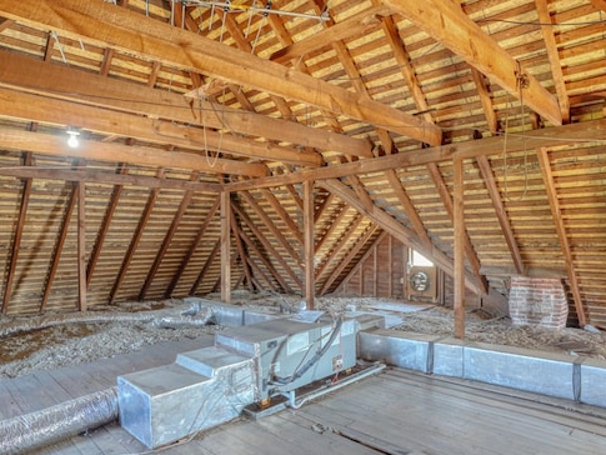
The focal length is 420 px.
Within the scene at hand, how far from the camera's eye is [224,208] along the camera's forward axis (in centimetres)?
822

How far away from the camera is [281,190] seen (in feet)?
27.0

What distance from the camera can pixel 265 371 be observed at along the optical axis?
3472 mm

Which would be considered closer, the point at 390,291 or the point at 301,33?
the point at 301,33

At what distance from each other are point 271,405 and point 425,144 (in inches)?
146

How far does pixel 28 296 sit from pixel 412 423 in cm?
794

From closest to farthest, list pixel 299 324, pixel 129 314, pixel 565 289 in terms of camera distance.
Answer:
pixel 299 324
pixel 565 289
pixel 129 314

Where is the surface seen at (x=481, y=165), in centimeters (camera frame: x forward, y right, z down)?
(503, 223, -77)

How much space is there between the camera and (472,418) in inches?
122

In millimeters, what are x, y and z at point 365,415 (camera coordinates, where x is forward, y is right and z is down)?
(3241, 498, 1488)

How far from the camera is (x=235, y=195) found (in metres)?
9.23

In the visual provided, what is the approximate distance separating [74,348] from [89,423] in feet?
9.26

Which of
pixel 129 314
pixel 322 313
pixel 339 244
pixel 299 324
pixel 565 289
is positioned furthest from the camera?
pixel 339 244

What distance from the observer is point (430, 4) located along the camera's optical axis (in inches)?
89.9

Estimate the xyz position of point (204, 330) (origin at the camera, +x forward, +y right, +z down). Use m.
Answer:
(6.66, -1.54, 1.63)

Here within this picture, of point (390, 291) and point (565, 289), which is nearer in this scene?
point (565, 289)

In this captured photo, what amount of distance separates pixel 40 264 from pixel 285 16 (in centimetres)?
633

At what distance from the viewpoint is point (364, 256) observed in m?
10.1

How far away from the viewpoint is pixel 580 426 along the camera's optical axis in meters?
2.89

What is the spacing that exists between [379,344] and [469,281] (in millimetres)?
3369

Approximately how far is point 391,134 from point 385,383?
321 cm

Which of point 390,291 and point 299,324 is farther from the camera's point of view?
point 390,291

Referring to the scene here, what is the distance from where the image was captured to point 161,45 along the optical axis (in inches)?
104
